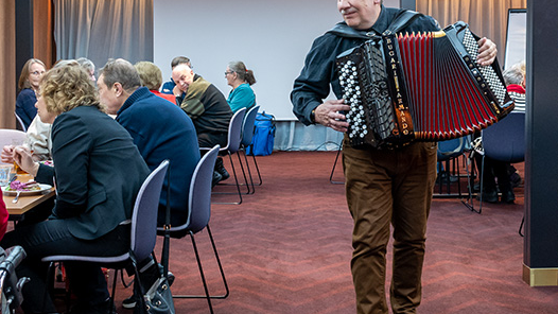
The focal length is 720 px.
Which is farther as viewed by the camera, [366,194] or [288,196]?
[288,196]

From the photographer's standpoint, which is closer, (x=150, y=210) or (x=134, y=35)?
(x=150, y=210)

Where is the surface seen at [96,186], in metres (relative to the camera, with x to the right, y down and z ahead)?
(-0.75, 0.12, 3.04)

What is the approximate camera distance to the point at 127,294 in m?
4.19

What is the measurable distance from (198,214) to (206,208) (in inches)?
4.6

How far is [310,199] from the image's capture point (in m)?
7.01

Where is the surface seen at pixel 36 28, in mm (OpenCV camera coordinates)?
(-3667, -1965, 11217)

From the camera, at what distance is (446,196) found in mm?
6852

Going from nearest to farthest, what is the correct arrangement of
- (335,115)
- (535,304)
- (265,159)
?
(335,115) < (535,304) < (265,159)

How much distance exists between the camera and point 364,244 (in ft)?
9.53

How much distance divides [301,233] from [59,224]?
107 inches

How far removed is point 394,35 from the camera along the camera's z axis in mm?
2681

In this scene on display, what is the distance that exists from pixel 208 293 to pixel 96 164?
1224mm

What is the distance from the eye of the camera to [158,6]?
442 inches

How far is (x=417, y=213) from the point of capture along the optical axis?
298cm

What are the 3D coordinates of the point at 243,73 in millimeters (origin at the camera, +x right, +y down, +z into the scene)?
(-412, -979, 8517)

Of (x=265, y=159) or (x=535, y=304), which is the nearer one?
(x=535, y=304)

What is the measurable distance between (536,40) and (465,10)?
8140mm

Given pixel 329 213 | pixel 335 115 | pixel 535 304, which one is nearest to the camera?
pixel 335 115

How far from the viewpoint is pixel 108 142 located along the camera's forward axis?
10.0 feet

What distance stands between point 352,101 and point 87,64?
2314mm

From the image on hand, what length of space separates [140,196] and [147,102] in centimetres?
96

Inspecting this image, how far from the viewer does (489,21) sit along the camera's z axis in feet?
38.3
